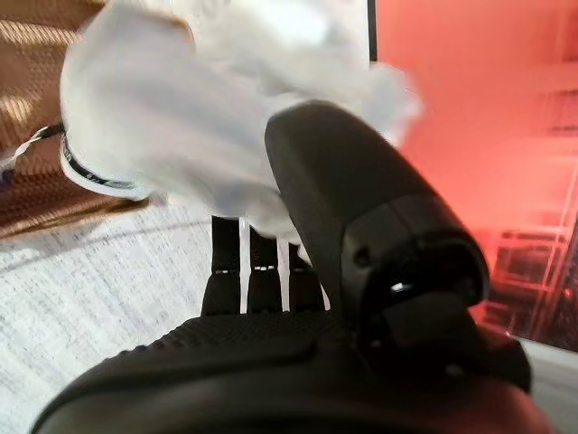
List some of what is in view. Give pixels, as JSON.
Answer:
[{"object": "white garment", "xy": [181, 118]}]

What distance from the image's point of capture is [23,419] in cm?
53.5
